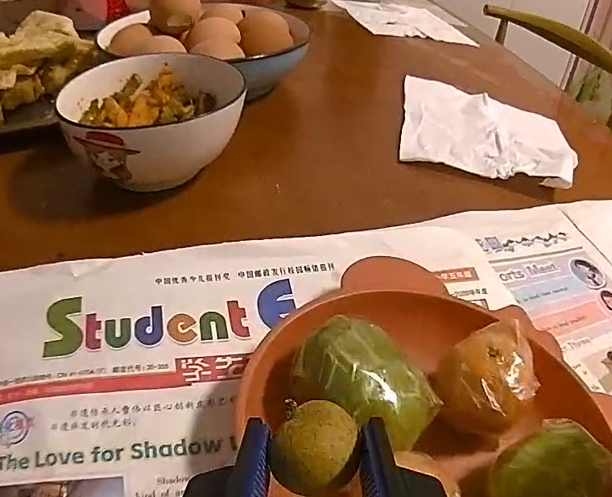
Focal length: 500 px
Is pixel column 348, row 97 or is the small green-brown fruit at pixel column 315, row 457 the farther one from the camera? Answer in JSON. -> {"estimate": "pixel column 348, row 97"}
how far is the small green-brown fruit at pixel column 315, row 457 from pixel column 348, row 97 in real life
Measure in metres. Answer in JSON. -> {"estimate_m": 0.363}
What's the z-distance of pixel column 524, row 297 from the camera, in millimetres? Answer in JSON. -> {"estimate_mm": 253}
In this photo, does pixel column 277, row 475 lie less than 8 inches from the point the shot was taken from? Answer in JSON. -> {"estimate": true}
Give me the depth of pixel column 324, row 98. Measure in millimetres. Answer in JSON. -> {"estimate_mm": 411}
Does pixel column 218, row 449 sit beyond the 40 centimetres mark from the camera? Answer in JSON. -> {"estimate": false}
